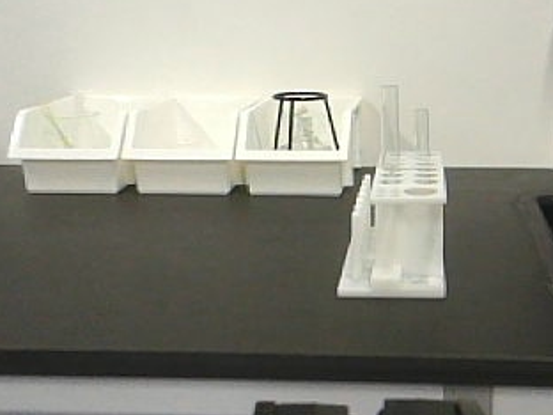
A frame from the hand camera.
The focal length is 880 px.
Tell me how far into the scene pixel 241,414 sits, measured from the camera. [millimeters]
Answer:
696 mm
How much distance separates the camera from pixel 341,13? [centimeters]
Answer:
134.0 cm
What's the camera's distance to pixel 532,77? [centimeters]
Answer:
130.8 cm
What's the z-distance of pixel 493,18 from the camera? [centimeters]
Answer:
130.0 cm
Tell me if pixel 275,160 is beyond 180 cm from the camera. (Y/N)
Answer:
N
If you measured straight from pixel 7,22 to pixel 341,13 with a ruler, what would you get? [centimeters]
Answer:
52.6 cm
